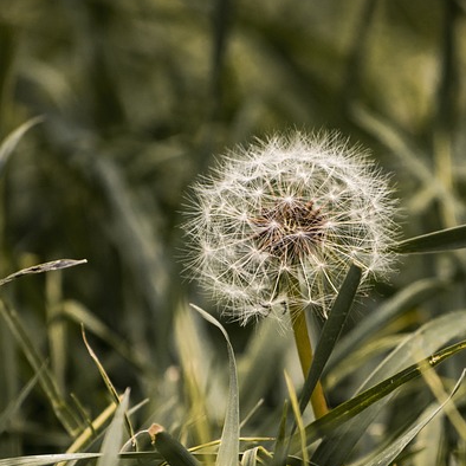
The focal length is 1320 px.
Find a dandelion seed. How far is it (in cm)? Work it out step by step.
Location: (290, 225)
Edge pixels: (191, 258), (389, 189)
Apparent size = √((389 − 191)² + (258 − 189)²) = 210 px
Real size ≈ 4.5 cm
Depth = focal length × real size / apparent size = 1320 × 4.5 / 210 = 28.3 cm
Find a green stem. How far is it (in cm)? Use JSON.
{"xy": [318, 389], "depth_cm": 28.2}
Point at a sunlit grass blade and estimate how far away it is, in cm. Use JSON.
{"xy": [230, 422], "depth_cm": 27.4}
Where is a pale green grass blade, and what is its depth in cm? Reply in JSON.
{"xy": [381, 392], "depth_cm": 28.3}
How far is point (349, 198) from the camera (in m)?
0.284
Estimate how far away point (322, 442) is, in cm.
29.0
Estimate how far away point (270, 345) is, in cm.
37.1
